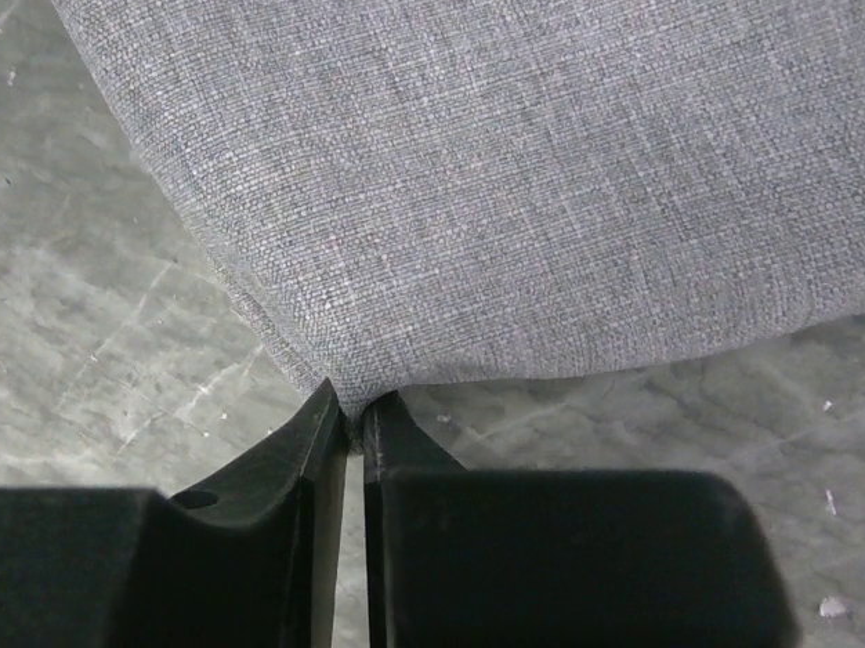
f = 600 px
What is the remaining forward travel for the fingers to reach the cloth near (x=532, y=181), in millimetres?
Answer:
18 mm
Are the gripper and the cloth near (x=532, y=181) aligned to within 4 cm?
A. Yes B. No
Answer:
B.
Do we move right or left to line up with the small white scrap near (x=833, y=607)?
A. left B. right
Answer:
B.
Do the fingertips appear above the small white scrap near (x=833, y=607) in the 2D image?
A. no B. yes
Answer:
B.
